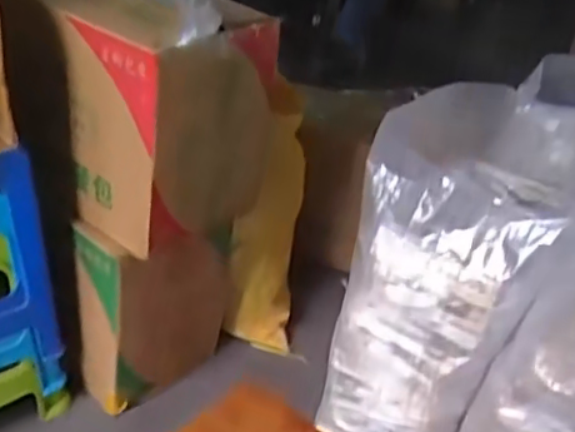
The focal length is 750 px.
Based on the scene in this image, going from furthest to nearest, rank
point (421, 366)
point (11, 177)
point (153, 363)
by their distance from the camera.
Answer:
point (153, 363)
point (421, 366)
point (11, 177)

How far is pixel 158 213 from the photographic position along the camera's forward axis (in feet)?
4.255

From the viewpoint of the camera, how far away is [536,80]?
1.661 m

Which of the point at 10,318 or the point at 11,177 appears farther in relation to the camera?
the point at 10,318

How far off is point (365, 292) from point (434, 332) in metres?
0.134

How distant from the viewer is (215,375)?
1668 mm

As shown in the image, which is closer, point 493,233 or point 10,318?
point 493,233

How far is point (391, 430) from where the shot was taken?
4.584 feet

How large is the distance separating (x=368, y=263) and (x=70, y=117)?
566mm

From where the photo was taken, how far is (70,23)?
1.175 meters

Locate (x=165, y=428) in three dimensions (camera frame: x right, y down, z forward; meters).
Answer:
(-0.261, 0.454, 1.617)

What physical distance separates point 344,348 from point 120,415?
1.721 feet

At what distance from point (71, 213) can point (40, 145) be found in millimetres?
136

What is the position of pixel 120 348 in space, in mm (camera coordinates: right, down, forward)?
(-329, 261, 1481)

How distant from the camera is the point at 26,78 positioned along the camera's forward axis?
4.121 ft

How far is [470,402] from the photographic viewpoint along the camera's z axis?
1.311 metres

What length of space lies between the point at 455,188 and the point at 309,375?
2.372 ft

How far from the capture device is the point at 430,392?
1.329 metres

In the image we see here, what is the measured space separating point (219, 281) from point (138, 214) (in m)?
0.326

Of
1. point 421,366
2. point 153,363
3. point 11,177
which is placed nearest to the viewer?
point 11,177

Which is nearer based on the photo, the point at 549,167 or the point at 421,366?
the point at 421,366

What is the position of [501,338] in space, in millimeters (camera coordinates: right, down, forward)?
(349, 199, 1251)

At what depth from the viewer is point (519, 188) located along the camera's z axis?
153.6 centimetres
